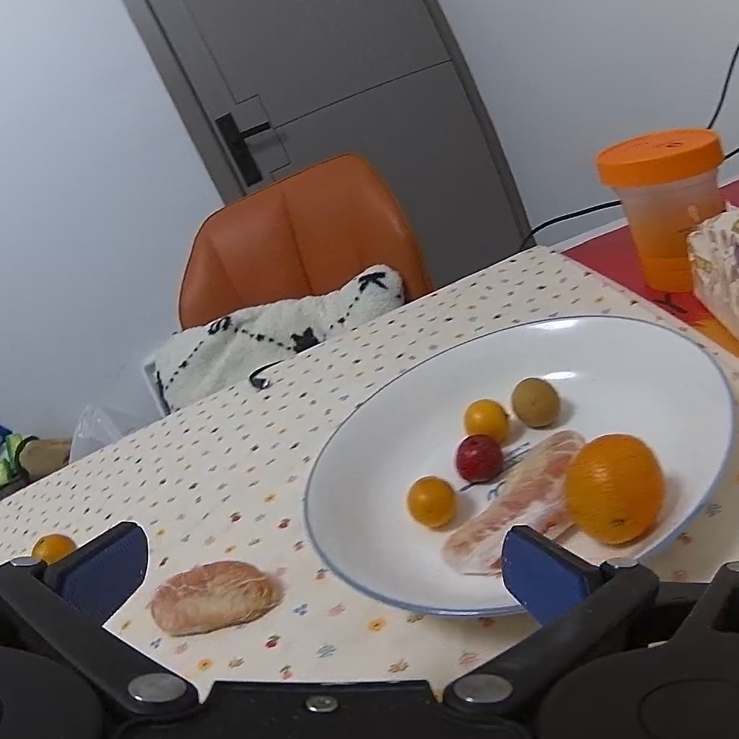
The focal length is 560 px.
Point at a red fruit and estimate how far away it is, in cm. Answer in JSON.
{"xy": [477, 459], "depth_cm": 25.0}
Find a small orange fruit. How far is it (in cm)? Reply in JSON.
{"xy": [613, 479], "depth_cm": 17.1}
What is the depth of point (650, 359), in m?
0.236
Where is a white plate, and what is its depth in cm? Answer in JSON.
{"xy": [622, 375], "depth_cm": 25.2}
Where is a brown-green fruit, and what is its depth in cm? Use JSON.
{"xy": [535, 402], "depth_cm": 26.1}
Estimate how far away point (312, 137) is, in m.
1.497
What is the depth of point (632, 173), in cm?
29.9
